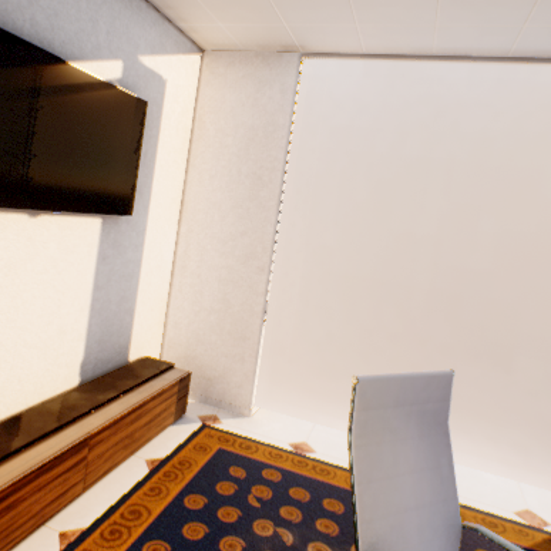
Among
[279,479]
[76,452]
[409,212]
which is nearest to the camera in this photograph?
[76,452]

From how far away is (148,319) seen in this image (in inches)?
150

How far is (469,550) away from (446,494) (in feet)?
4.26

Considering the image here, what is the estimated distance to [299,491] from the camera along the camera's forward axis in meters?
2.99

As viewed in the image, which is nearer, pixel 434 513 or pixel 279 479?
pixel 434 513

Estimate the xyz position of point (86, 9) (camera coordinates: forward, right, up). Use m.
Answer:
(2.42, -1.09, 1.54)

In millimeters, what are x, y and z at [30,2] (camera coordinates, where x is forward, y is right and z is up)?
(2076, -1222, 1363)

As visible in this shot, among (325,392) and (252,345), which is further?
(325,392)

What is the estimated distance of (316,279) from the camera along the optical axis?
61.6 m

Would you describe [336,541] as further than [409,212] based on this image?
No

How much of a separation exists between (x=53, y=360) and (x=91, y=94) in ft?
5.31

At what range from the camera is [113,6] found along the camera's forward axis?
8.58 ft

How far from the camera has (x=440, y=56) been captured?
3229 millimetres

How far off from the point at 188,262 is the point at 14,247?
5.66 ft

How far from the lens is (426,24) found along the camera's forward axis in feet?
9.07

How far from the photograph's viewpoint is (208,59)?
3735 millimetres

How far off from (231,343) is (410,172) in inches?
2263

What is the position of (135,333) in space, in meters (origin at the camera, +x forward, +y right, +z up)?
(3.65, -1.11, -0.44)

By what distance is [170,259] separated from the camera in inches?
155

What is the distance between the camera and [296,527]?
2.66 m

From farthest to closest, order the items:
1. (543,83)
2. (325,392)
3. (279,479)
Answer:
(325,392), (543,83), (279,479)

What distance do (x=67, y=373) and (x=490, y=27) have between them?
3.43 m

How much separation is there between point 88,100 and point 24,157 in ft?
1.84
